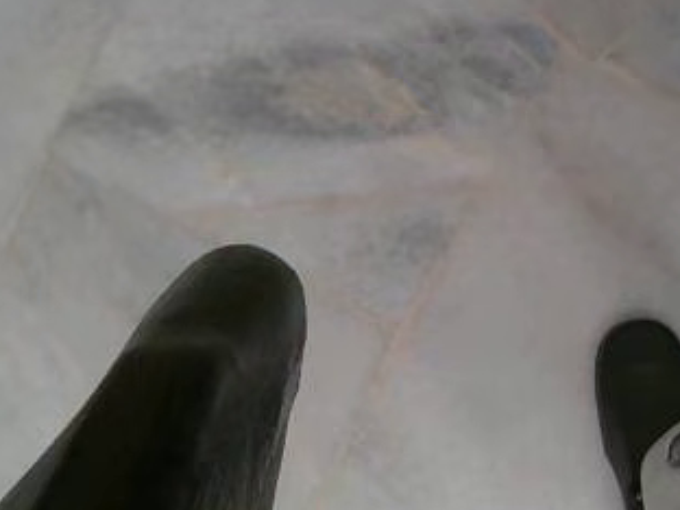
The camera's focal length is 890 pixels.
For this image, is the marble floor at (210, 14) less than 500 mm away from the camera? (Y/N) N
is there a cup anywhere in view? no, there's no cup in view.
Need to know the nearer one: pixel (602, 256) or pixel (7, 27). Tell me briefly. Comparing how far pixel (602, 256) and pixel (7, 27) are from the camera, the nearer is pixel (602, 256).
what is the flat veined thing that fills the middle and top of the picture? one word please floor
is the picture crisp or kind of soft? it's kind of soft and blurry, without much fine detail.
